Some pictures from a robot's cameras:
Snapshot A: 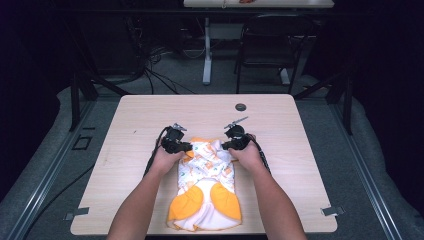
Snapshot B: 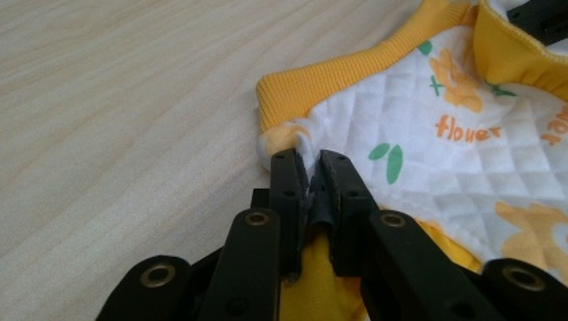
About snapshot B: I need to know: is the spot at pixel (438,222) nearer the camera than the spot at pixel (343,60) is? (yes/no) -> yes
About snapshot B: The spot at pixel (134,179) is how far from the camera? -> about 10.9 centimetres
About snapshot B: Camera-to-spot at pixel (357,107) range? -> about 10.2 centimetres
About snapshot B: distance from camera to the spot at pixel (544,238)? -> about 8.4 centimetres
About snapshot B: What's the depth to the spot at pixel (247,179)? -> about 11.5 centimetres
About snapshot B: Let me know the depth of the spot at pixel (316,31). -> about 14.7 centimetres
